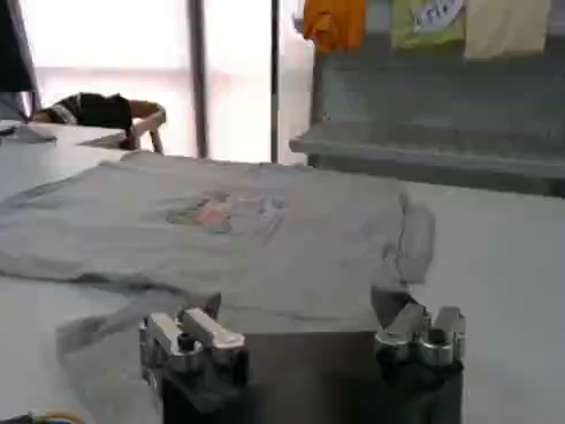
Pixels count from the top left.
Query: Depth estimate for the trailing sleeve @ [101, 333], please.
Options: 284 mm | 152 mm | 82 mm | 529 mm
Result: 284 mm
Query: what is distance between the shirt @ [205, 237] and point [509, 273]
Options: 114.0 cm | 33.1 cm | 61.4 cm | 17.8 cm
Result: 33.1 cm
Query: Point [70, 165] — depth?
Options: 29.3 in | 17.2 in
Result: 29.3 in
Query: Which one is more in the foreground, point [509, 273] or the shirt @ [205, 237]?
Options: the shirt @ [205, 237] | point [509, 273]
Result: point [509, 273]
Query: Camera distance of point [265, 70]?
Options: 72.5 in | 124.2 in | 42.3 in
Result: 72.5 in
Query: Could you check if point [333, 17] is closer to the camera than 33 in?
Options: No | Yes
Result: No
